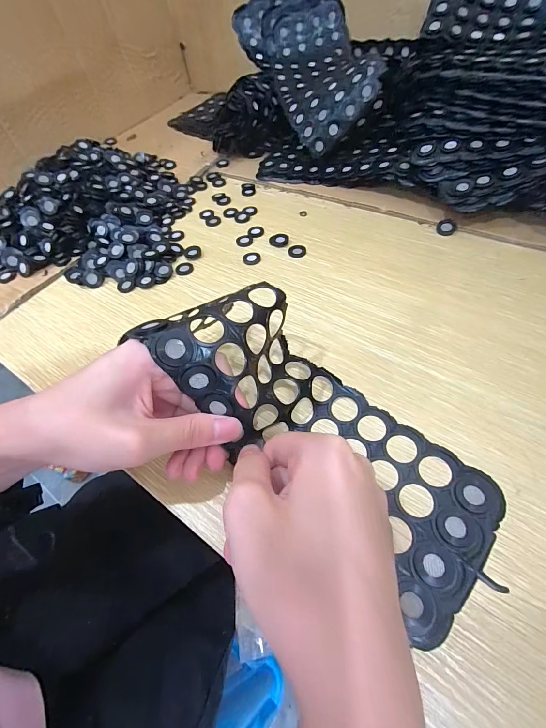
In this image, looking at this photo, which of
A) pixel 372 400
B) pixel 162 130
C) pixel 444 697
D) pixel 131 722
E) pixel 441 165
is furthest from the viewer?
pixel 162 130

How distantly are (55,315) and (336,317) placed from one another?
0.891 feet

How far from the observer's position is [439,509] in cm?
18.9

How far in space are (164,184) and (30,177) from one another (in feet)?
0.496

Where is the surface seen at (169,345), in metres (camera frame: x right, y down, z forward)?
(-0.055, -0.010, 0.177)

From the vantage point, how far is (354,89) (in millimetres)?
362

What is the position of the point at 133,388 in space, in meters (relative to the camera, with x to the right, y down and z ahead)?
(-0.074, 0.013, 0.176)

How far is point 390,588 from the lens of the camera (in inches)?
4.71

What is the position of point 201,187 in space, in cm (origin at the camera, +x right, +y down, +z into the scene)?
(-9.9, -24.4, 45.6)

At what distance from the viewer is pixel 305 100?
1.313 ft

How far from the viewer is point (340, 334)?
0.276 m

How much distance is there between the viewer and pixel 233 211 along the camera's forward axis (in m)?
0.408

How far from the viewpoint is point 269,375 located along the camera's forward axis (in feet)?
0.717

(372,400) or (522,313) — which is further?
(522,313)

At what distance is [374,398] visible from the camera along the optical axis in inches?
9.28

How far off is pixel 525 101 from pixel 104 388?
1.418 ft

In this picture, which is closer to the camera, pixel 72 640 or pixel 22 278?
pixel 72 640

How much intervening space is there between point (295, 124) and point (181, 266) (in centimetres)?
23.3

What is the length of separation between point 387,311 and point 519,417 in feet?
0.401

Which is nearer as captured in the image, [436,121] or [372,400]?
[372,400]

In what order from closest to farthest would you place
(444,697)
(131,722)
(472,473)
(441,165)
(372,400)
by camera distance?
(444,697), (472,473), (372,400), (131,722), (441,165)

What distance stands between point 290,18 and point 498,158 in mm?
379

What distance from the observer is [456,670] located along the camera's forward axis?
0.151 metres
